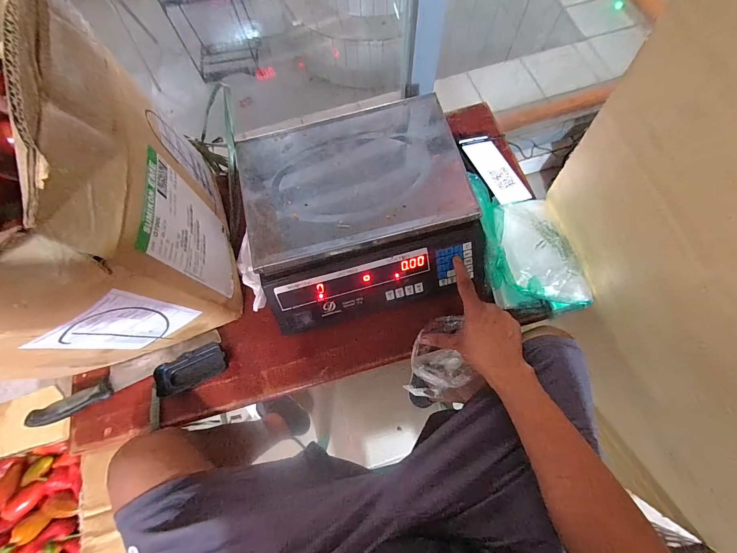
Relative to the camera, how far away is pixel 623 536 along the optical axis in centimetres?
28.2

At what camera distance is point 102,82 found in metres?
0.317

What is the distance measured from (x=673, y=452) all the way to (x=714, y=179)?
1.304 feet

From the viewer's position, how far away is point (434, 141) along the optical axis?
48.6cm

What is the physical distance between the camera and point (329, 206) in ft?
1.532

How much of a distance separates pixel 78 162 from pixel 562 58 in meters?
1.582

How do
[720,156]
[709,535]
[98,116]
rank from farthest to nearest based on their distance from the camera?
[709,535]
[98,116]
[720,156]

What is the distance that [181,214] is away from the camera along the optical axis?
0.399 metres

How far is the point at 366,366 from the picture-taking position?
51.0 cm

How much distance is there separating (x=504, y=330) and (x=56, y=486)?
3.054 ft

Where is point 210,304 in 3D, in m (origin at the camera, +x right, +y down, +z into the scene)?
(-0.238, 0.043, 0.470)

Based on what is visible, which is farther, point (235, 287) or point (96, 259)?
point (235, 287)

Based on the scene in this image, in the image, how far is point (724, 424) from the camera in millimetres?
339

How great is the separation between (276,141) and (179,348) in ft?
1.240

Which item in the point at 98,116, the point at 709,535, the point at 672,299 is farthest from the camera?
the point at 709,535

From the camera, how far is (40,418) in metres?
0.496

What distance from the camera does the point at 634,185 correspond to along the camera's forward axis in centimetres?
35.4

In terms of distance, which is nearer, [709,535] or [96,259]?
[96,259]

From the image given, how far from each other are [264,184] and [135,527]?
0.468m

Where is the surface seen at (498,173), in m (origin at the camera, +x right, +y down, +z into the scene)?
(0.238, -0.189, 0.572)

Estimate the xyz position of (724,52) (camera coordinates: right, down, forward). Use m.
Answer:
(0.268, -0.169, 0.235)

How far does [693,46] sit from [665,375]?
0.370 meters

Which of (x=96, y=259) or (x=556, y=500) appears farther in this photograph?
(x=556, y=500)
